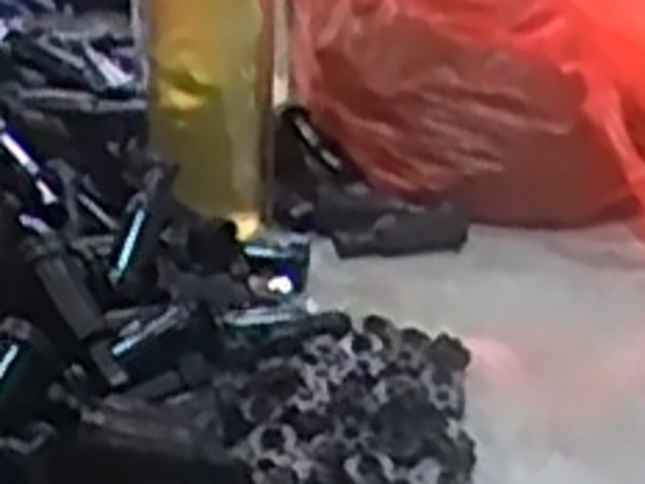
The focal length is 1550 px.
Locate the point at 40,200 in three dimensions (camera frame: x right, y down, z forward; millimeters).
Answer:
(-117, -17, 661)

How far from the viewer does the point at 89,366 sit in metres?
0.594

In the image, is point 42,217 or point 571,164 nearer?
point 42,217

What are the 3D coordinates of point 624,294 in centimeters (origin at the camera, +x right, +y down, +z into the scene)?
(14.7, 2.6, 74.6)

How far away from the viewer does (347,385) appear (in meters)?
0.632

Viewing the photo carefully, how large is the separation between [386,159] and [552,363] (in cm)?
17.9

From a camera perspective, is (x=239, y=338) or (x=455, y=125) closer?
(x=239, y=338)

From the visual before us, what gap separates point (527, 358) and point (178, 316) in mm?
151

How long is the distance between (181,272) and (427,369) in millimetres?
114

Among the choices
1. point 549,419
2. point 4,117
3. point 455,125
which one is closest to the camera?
point 549,419

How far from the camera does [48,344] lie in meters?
0.585

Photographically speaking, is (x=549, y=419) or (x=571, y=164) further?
(x=571, y=164)

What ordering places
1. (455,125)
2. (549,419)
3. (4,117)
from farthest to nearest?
1. (455,125)
2. (4,117)
3. (549,419)

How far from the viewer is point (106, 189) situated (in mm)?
723

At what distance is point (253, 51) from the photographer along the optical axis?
2.339 ft

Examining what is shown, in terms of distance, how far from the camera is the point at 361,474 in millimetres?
584

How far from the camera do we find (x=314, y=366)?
64.7 centimetres

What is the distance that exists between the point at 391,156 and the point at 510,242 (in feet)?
0.252

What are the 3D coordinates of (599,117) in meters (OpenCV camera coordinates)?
(0.135, -0.061, 0.747)

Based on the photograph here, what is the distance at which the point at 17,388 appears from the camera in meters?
0.567

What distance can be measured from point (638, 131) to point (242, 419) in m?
0.292

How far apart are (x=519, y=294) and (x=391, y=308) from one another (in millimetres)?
62

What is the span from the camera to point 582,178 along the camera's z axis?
0.773 m
